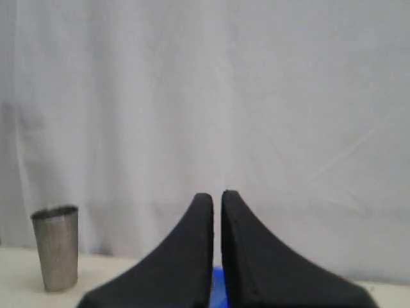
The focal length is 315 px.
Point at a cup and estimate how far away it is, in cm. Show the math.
Pixel: (58, 256)
Endpoints: (53, 208), (68, 288)
Span in pixels = sqrt((68 - 53)^2 + (288 - 208)^2) = 81 px
Physical span ≈ 17.4 cm
Distance = focal length * physical span / span in pixels = 315 * 17.4 / 81 = 67.7 cm
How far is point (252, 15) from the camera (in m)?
0.643
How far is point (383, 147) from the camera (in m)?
0.608
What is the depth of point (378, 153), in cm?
61.2
